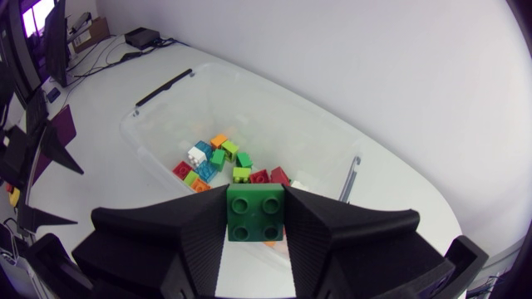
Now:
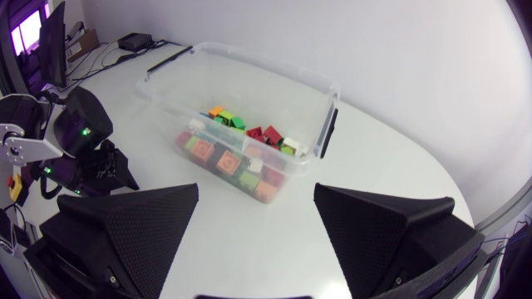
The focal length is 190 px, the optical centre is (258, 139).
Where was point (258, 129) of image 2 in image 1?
[264, 172]
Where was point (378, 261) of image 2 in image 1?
on the gripper
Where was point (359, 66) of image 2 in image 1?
[383, 95]
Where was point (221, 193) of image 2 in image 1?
hidden
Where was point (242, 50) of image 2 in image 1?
[251, 78]
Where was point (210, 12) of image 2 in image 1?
[222, 13]
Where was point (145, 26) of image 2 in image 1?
[154, 22]
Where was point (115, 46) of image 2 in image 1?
[122, 40]
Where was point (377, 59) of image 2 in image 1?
[404, 89]
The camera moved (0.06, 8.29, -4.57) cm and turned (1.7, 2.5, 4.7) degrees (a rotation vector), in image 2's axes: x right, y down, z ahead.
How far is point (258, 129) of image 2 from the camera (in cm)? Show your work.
In image 1: (264, 172)
Lens distortion: small
Corrected for the turn = (264, 172) rotated by (-1.7, -2.5, -4.7) degrees = (259, 178)
Shift in y = 178 − 129 = 49 px
Pixels from centre = 178 − 139 = 39 px
Depth = (focal length × move down − pixels from centre × move ahead) / shift = (190 × 8.29 − 39 × (-4.57)) / 49 = (1575.1 − (-178.23)) / 49 = 1753.33 / 49 = 35.8 cm
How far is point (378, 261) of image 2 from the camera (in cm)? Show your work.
In image 1: it moves with the camera, so can't triangulate
Estimated depth ≈ 4.9 cm
